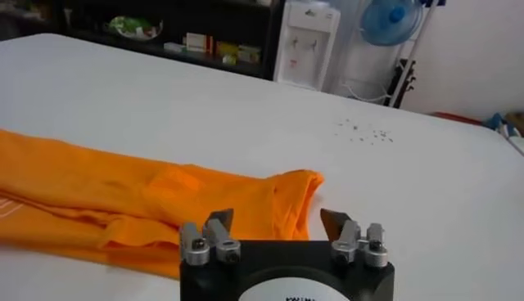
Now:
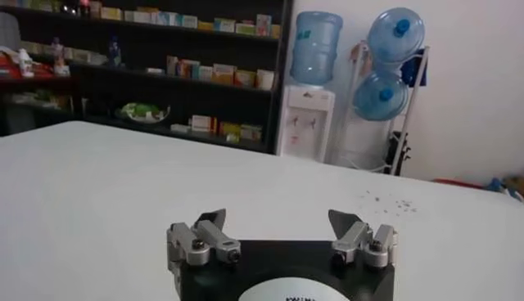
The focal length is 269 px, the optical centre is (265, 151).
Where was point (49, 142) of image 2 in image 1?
[20, 56]
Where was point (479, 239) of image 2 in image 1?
[445, 169]
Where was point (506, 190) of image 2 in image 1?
[505, 126]
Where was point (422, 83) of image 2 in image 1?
[440, 3]
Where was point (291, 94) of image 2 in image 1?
[292, 11]
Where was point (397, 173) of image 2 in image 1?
[397, 105]
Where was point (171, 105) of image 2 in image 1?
[164, 21]
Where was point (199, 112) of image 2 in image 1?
[194, 30]
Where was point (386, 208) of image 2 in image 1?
[363, 137]
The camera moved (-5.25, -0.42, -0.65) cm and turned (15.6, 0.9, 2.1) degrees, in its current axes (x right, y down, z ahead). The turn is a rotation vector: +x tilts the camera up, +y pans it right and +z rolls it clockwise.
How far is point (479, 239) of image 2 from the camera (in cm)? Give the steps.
Same point in image 1: (445, 169)
Lens distortion: small
Without the rotation = (445, 169) rotated by (-15.6, -0.9, -2.1) degrees = (450, 238)
Disparity in x = 450 - 479 = -29 px
Pixels from centre = 450 - 265 = 185 px
Depth = (focal length × move right - pixels from centre × move ahead) / disparity = (269 × (-5.25) - 185 × (-0.65)) / (-29) = (-1412.25 - (-120.25)) / (-29) = -1292 / (-29) = 44.6 cm
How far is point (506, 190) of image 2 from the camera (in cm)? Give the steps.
Same point in image 1: (505, 126)
Lens distortion: small
Without the rotation = (505, 126) rotated by (-15.6, -0.9, -2.1) degrees = (500, 191)
Disparity in x = 500 - 506 = -6 px, too small to triangulate
Depth by eye ≈ 165.0 cm
